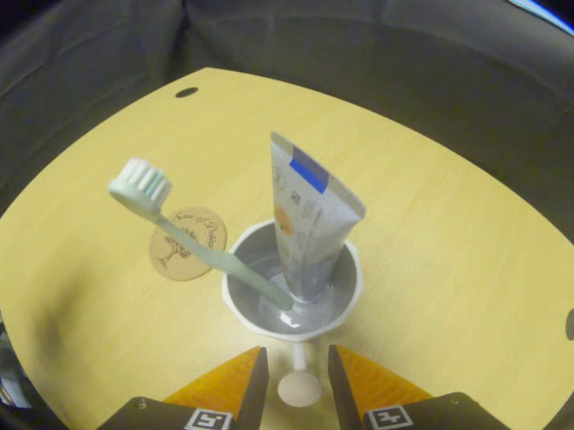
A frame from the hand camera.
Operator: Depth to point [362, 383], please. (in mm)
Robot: 87 mm
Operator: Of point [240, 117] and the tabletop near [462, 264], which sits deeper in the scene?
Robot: Point [240, 117]
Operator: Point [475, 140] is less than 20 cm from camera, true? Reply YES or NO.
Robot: NO
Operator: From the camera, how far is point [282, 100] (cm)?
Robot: 44.4 cm
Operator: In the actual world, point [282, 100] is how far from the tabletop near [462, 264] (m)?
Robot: 0.431 m
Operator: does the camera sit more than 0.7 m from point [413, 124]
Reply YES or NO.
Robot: NO
